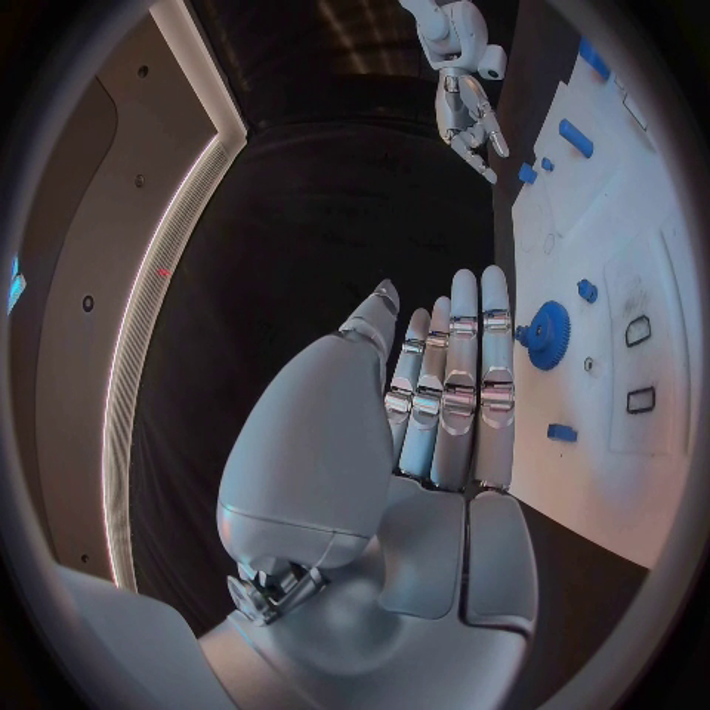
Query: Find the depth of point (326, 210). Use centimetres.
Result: around 78.1 cm
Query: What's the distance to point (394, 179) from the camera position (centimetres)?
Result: around 73.7 cm
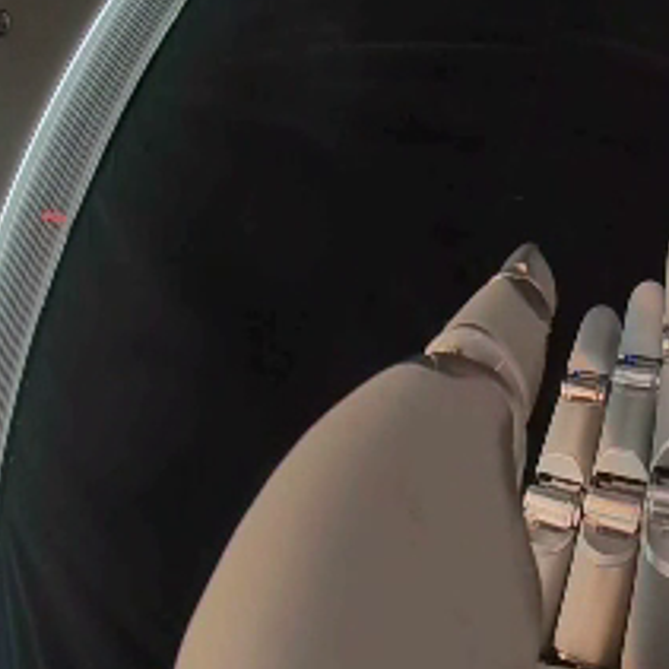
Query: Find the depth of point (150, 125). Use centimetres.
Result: around 141.7 cm
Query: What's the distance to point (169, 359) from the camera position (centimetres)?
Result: around 92.0 cm
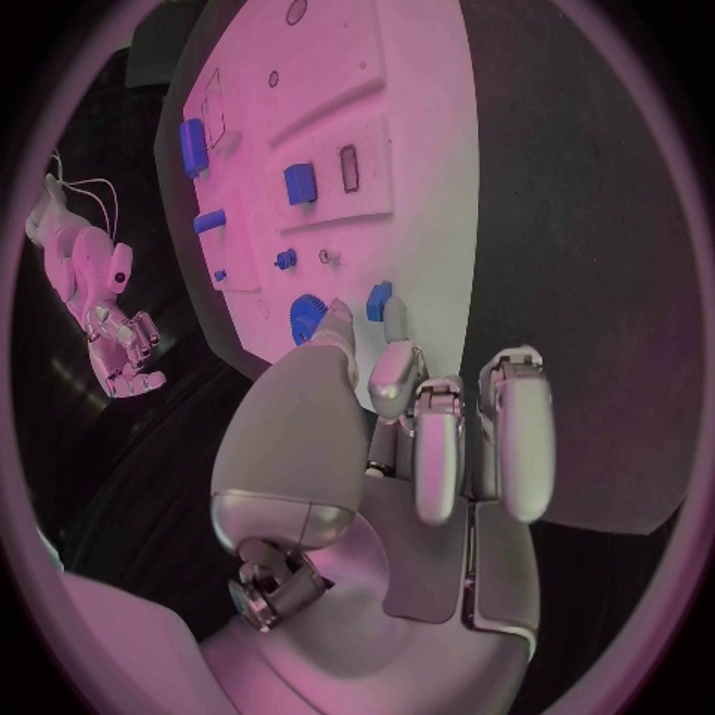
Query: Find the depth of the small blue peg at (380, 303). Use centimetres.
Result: around 13.7 cm
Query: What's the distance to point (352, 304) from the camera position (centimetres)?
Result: around 17.8 cm
